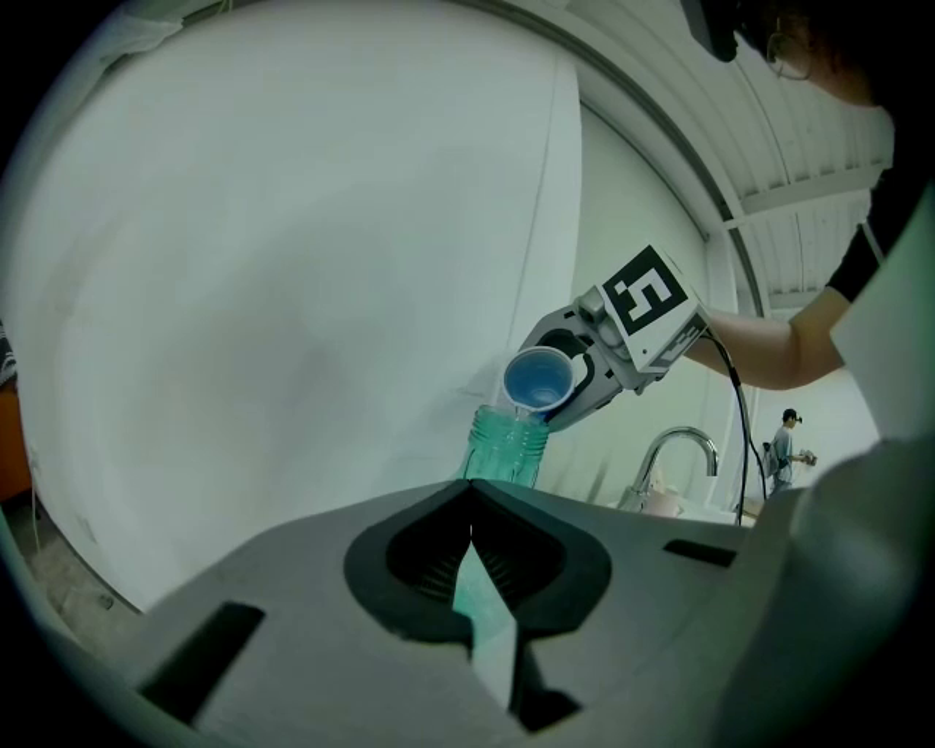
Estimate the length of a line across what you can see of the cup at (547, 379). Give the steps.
Real span ≈ 7.2 cm
Edge pixels: (503, 379), (573, 379)
Span in pixels = 573 − 503 = 70 px
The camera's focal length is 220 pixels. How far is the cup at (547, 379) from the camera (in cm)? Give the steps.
Distance = focal length × real span ÷ span in pixels = 220 × 7.2 ÷ 70 = 22.6 cm
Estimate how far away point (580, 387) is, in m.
0.200
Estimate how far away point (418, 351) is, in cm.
26.1
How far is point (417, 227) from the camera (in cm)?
25.1
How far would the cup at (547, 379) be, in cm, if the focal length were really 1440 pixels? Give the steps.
Distance = focal length × real span ÷ span in pixels = 1440 × 7.2 ÷ 70 = 148.1 cm
